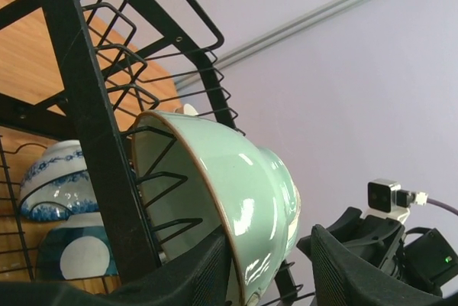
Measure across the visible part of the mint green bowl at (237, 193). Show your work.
True span: about 9.3 cm
Edges: (147, 111), (275, 274)
Span in the image = sqrt((275 - 147)^2 + (274 - 111)^2) = 207 px
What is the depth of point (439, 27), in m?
0.874
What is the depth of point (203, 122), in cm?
15.1
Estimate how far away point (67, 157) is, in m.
0.319
